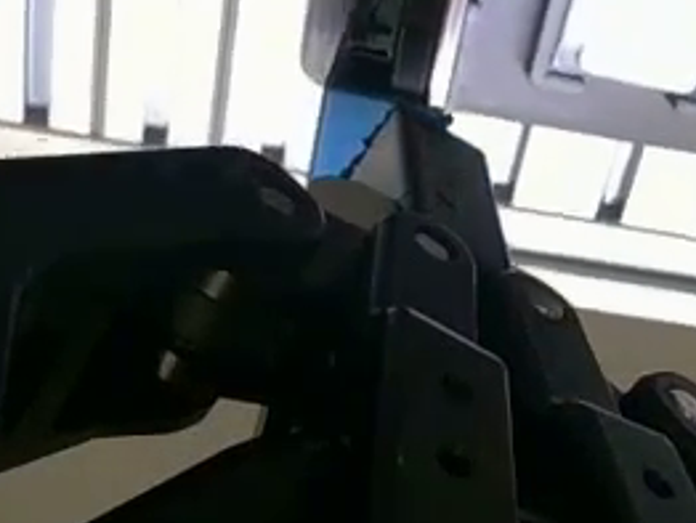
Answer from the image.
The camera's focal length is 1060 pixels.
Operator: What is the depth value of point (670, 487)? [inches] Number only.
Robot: 3.7
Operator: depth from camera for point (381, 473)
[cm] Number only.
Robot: 8.1
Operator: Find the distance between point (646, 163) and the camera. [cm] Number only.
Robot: 35.9
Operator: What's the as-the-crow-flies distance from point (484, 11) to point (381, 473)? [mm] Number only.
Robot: 261
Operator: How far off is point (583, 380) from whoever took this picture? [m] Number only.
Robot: 0.115
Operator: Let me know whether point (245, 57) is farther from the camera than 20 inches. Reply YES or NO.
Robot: NO.
